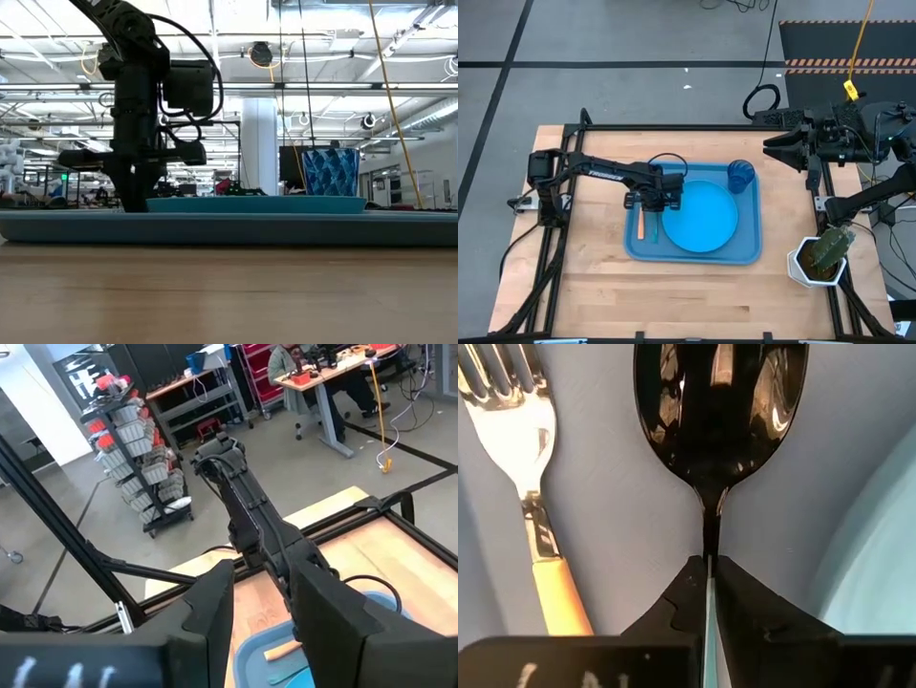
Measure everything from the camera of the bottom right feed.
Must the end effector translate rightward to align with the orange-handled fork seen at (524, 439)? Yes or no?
no

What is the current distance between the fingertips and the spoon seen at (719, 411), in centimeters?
5.4 cm

